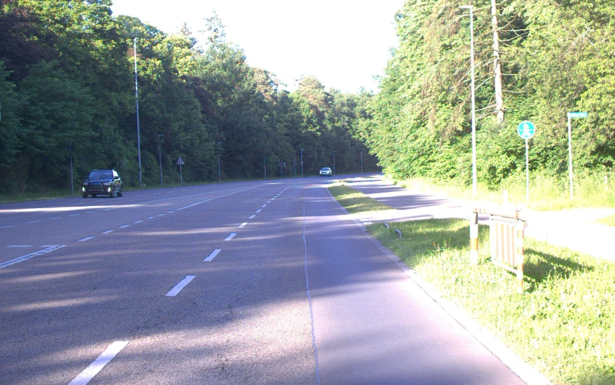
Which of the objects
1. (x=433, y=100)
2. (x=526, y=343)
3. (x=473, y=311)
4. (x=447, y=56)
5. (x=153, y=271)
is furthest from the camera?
(x=447, y=56)

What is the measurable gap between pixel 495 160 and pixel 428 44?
2295 centimetres

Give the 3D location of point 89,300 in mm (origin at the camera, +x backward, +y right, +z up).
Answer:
(-14368, -2639, -1301)

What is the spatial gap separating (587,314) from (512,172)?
128ft

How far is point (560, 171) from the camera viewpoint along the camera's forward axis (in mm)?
46544

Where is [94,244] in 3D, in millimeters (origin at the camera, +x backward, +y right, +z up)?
(-25210, -4527, -1094)

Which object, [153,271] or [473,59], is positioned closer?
[153,271]

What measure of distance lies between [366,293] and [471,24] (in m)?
52.3

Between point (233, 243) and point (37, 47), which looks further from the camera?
point (37, 47)

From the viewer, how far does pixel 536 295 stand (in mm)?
14759

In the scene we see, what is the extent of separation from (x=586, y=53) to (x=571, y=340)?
108 ft

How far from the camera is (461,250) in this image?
2165 centimetres

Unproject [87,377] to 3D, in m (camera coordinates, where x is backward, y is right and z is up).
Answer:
(-8.95, -1.66, -1.38)

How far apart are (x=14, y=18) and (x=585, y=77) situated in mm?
44448

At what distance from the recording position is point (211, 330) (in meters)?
11.8

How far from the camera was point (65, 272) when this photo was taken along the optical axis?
18.3 metres

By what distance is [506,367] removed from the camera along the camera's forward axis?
9.66 meters

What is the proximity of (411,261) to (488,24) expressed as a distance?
52089 millimetres

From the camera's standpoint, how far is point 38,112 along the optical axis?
2977 inches

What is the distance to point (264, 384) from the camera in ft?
28.7

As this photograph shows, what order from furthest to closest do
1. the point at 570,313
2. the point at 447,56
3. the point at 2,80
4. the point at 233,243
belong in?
the point at 447,56 → the point at 2,80 → the point at 233,243 → the point at 570,313

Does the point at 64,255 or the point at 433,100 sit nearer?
the point at 64,255

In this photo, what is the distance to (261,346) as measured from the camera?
10.6 meters
